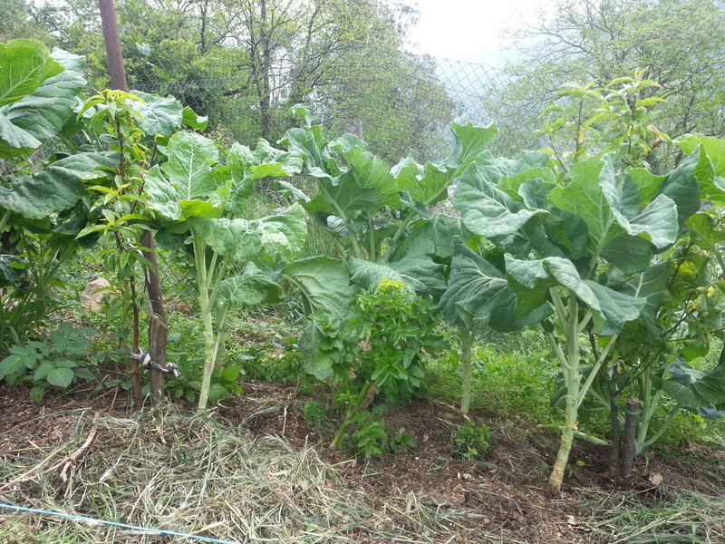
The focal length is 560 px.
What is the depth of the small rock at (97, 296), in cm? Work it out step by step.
Edges: (100, 277), (88, 309)
Real span ≈ 24.9 cm
Span in pixels = √((100 - 88)² + (309 - 277)²) = 34 px
Depth = focal length × real span / span in pixels = 560 × 24.9 / 34 = 410.1 cm
